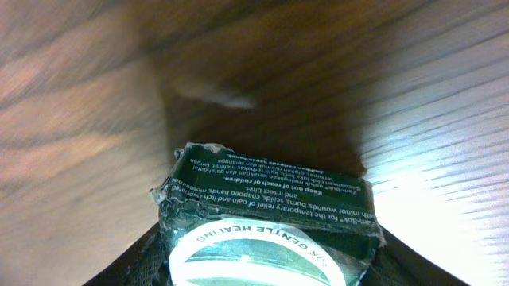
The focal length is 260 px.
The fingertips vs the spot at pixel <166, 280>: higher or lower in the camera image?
higher
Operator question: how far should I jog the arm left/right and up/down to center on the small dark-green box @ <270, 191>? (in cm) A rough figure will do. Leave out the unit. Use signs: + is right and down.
[+1, -3]
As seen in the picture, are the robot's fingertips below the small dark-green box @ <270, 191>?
yes
